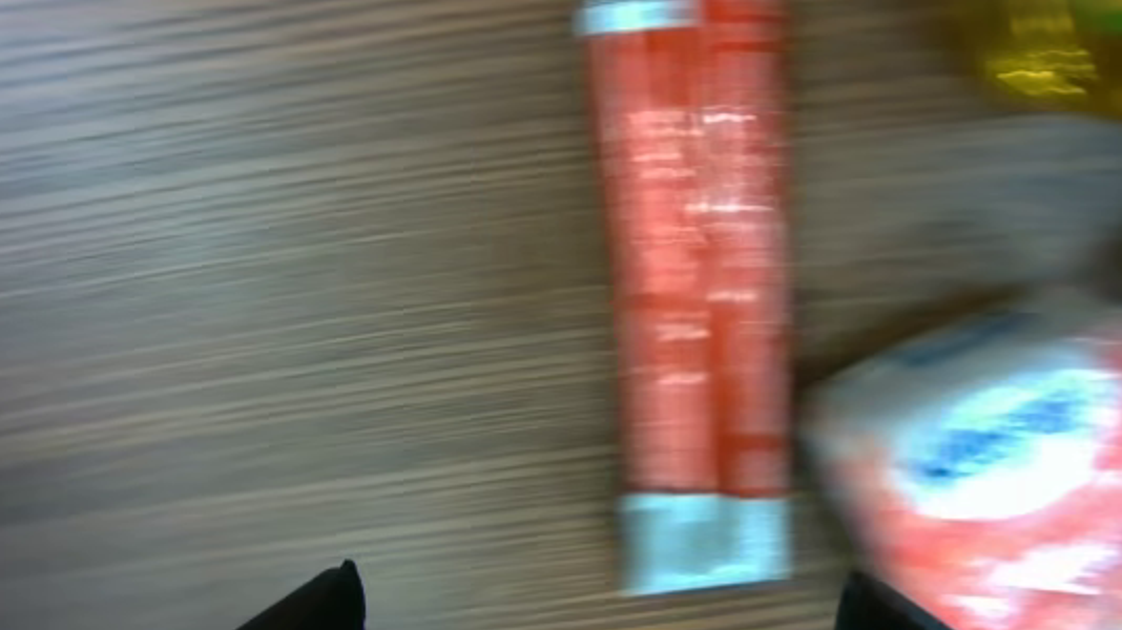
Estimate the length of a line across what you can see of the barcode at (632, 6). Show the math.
Physical span ≈ 1.7 cm
Edge pixels: (583, 6), (692, 6)
Span in the image = 692 − 583 = 109 px
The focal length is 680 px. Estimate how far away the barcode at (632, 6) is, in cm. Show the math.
Distance = focal length × physical span ÷ span in the image = 680 × 1.7 ÷ 109 = 10.6 cm
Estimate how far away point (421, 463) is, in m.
0.142
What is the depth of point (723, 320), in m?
0.120
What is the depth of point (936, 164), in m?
0.125
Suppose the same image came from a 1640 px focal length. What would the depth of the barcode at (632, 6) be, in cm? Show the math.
Distance = focal length × physical span ÷ span in the image = 1640 × 1.7 ÷ 109 = 25.6 cm
